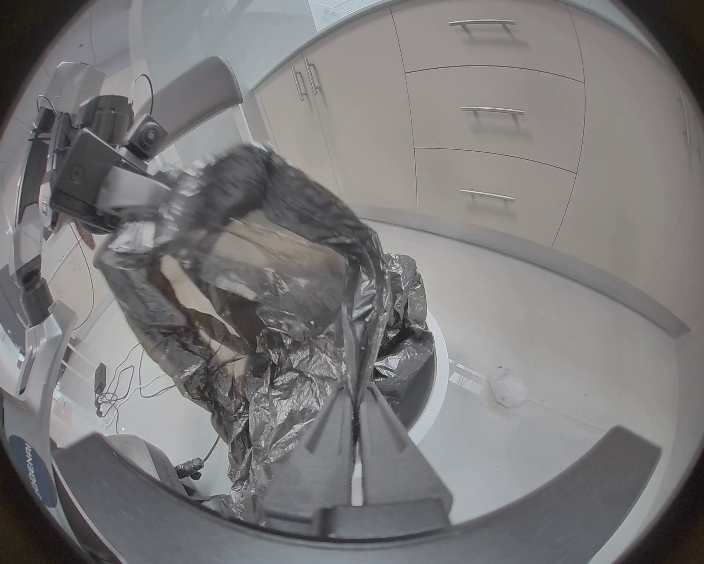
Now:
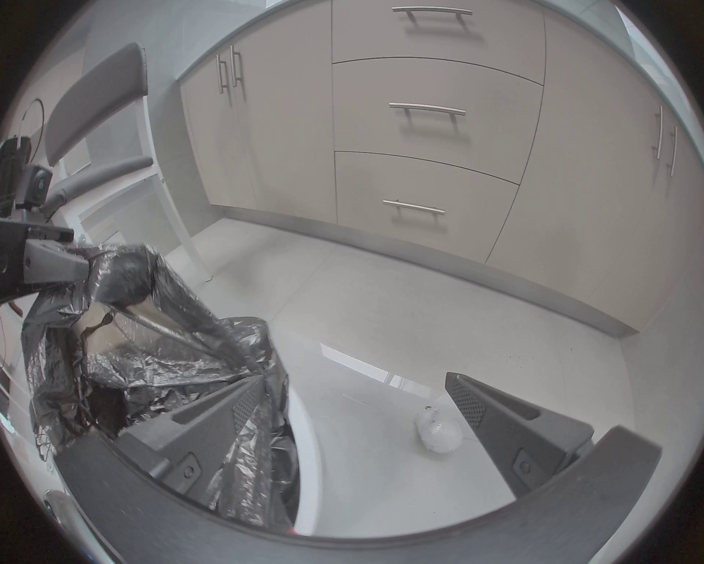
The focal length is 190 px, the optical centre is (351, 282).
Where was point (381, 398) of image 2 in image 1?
[460, 358]
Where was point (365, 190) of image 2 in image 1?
[443, 182]
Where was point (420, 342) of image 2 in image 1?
[493, 315]
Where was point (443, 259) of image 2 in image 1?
[514, 243]
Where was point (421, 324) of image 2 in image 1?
[494, 300]
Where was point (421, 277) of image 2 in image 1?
[493, 261]
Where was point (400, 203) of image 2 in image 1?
[475, 192]
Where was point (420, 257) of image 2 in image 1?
[492, 242]
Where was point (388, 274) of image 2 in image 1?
[463, 257]
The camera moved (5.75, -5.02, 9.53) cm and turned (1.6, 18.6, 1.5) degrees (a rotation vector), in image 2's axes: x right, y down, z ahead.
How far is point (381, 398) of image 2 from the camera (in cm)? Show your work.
Match in image 1: (460, 358)
Lens distortion: too large to triangulate
Depth by eye ≈ 33.4 cm
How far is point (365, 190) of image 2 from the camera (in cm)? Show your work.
Match in image 1: (443, 182)
Lens distortion: too large to triangulate
Depth by eye ≈ 47.8 cm
